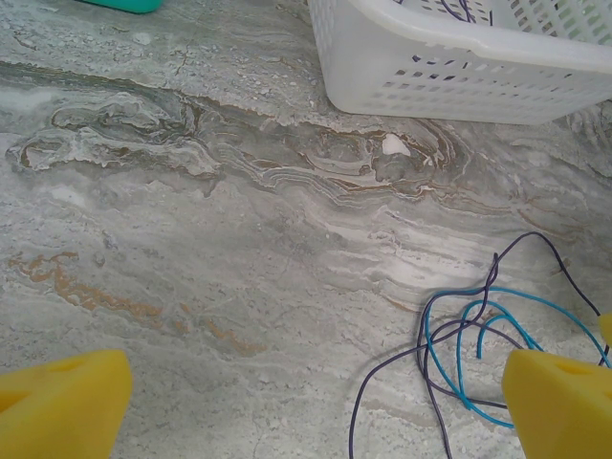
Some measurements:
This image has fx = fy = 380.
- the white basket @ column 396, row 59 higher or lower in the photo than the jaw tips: higher
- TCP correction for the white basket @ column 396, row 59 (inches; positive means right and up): [1.6, 2.7]
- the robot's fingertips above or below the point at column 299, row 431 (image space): above
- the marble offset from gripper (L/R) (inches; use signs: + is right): -2.2
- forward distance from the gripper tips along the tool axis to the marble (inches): 4.6
